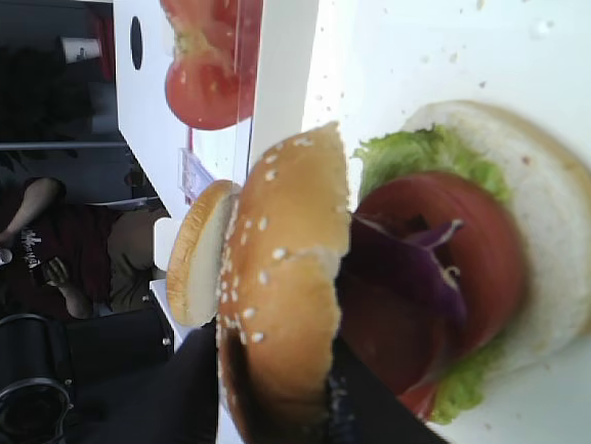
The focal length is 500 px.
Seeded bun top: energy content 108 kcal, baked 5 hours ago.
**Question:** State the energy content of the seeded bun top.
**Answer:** The seeded bun top has an energy content of 108 kcal.

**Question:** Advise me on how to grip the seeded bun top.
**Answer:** Hold it gently by its sides with light force so the soft bread isn't crushed or torn.

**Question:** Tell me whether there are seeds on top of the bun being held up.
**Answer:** Yes, the bun has pale seeds on top.

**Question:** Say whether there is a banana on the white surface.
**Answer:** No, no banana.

